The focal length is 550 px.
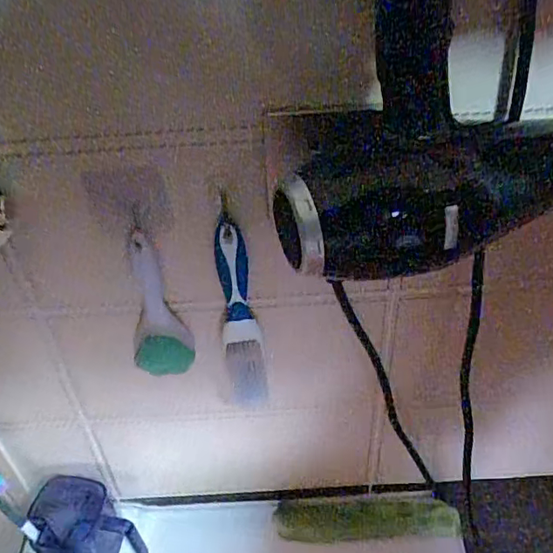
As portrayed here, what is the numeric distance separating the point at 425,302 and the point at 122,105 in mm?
299

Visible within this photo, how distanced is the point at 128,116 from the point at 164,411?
31.9 cm

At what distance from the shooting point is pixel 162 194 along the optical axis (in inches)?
15.90

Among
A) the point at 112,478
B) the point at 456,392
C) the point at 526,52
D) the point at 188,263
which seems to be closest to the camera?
the point at 526,52

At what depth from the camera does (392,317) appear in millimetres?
508

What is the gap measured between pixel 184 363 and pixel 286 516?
0.296 metres

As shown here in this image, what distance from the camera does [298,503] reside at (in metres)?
0.675

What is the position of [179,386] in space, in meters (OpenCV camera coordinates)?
(-0.097, 0.110, 0.547)

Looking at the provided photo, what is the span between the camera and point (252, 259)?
1.460 feet

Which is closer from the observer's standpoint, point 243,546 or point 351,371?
point 351,371

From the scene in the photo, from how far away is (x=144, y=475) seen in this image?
630 millimetres

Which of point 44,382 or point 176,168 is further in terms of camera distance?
point 44,382

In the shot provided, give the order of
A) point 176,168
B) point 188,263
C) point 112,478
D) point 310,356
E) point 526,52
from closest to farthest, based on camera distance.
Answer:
point 526,52, point 176,168, point 188,263, point 310,356, point 112,478

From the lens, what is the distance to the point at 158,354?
18.93 inches

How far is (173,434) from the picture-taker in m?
0.591

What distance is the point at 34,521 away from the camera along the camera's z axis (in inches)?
22.19

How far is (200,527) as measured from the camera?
0.665 metres

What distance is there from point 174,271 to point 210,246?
3.7 cm

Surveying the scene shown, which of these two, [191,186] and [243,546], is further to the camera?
[243,546]

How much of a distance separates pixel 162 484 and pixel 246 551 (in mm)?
130

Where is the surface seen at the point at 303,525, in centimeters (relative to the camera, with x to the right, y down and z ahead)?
(3.3, 30.2, 66.7)

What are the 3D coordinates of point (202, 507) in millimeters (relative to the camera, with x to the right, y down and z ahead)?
(-90, 282, 673)

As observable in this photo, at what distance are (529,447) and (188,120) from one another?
563 mm
